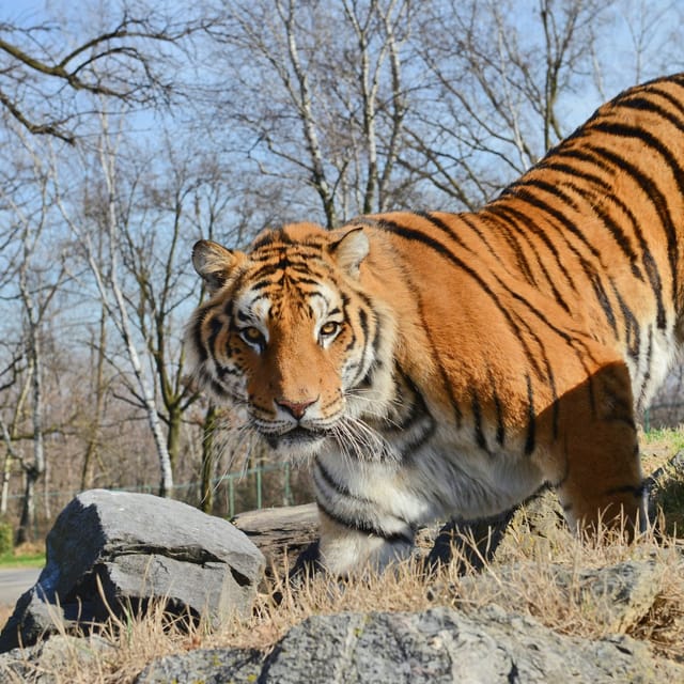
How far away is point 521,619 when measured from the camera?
253cm

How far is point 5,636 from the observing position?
5199 millimetres

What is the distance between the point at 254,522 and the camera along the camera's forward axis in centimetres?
775

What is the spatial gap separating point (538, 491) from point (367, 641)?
196cm

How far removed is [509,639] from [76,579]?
3.24 metres

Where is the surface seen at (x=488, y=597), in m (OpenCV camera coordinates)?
(0.43, 0.76, 2.65)

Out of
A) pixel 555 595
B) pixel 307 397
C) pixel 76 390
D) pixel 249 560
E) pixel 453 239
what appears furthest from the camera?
pixel 76 390

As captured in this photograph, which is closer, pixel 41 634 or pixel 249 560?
pixel 41 634

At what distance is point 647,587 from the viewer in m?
2.68

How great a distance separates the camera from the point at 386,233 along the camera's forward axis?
13.4ft

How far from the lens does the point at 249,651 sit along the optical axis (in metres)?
2.73

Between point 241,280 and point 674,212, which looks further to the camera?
point 674,212

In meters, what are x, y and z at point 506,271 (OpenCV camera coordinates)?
(0.75, -0.32, 4.08)

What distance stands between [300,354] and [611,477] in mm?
1319

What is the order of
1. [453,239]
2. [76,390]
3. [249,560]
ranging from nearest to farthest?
[453,239], [249,560], [76,390]

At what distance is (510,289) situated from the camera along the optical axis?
3.93 m

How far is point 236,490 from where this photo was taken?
80.8ft

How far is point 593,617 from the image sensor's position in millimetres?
2584

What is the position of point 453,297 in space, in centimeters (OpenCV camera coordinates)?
(47, -19, 378)

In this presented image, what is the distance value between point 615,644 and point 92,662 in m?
1.64

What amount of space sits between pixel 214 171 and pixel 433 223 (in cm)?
1653

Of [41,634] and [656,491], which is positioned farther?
[656,491]

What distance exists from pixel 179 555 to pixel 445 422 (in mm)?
2115
